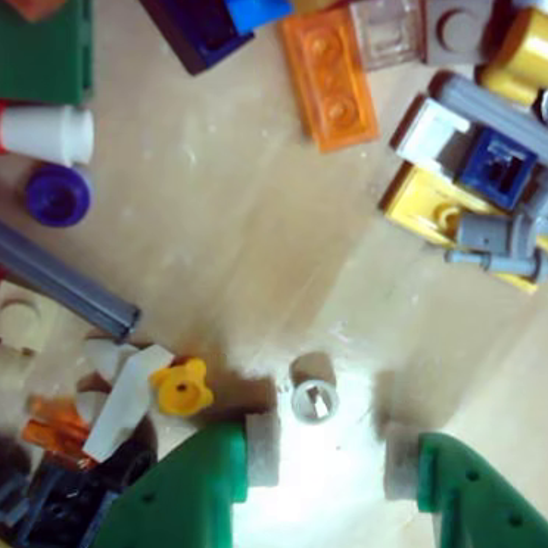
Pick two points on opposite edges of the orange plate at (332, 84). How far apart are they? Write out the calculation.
True span ≈ 1.1 cm
Edge pixels: (295, 88), (363, 70)
Span in pixels = √((363 - 295)² + (88 - 70)²) = 70 px
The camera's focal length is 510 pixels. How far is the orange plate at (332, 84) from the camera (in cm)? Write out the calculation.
Depth = focal length · true span / span in pixels = 510 · 1.1 / 70 = 8.0 cm
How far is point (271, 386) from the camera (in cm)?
9.7
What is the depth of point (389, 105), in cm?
8.1
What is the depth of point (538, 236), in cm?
8.4
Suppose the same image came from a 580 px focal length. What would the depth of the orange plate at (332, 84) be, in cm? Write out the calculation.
Depth = focal length · true span / span in pixels = 580 · 1.1 / 70 = 9.1 cm
